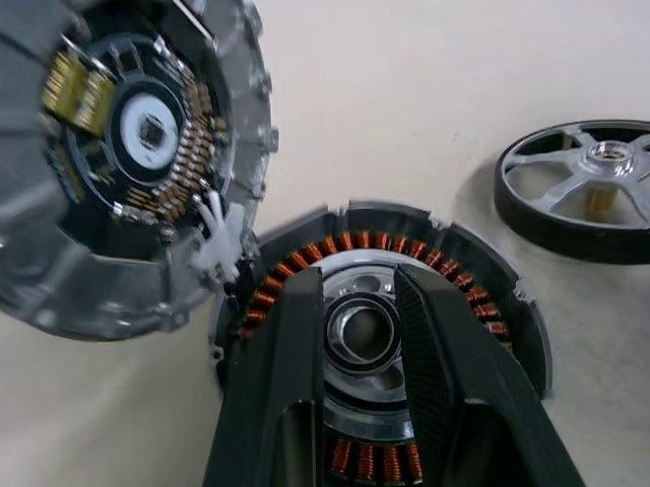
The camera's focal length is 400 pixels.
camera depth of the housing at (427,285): 8.4 cm
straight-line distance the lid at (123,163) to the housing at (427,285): 7.1 cm
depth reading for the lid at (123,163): 8.8 cm
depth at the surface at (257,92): 12.3 cm
